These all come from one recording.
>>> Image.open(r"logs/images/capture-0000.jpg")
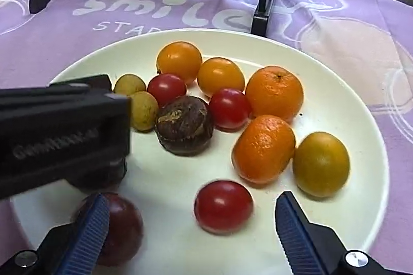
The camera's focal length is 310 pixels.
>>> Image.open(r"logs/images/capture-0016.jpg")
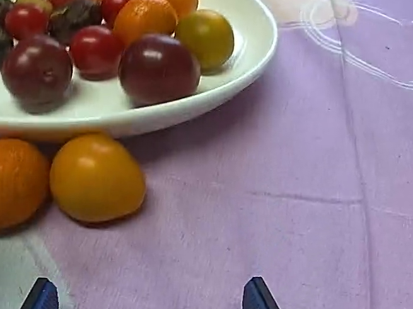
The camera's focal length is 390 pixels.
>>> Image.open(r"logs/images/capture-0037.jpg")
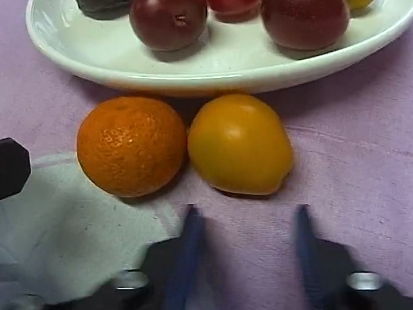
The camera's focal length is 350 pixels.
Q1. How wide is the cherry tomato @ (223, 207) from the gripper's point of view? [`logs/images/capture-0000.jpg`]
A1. About 3.3 centimetres, judging by the image.

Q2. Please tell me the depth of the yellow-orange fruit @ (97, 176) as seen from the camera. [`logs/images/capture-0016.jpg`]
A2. The yellow-orange fruit @ (97, 176) sits about 15.6 centimetres away.

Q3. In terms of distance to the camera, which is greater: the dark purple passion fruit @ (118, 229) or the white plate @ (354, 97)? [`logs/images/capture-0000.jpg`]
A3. I think the white plate.

